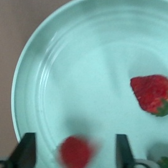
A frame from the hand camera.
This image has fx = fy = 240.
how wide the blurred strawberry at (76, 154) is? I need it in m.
0.027
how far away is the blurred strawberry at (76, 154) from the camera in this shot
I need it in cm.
18.9
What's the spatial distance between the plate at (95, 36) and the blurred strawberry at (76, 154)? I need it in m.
0.098
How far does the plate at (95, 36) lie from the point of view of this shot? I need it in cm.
20.9
